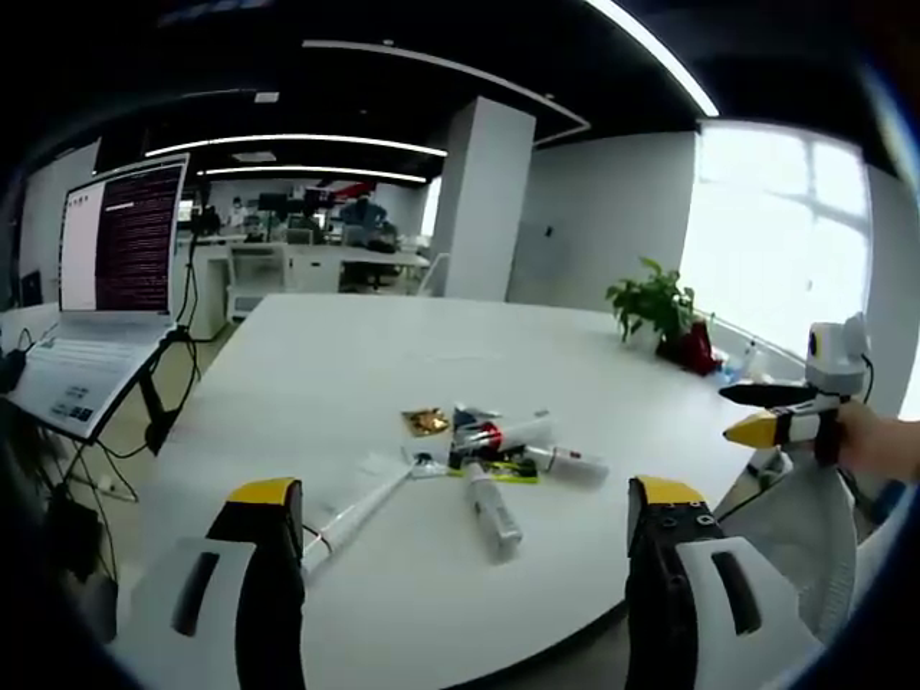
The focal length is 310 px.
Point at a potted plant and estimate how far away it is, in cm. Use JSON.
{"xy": [650, 305], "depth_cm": 92.9}
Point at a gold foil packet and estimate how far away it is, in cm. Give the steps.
Location: (426, 423)
Endpoints: (407, 424), (447, 419)
Size in pixels = √((447 - 407)² + (424 - 419)²) = 40 px
Physical size ≈ 6.2 cm
Depth = focal length · physical size / size in pixels = 310 · 6.2 / 40 = 48.0 cm
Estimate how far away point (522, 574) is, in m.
0.227
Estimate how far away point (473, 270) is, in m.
3.073
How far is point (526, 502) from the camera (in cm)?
32.3
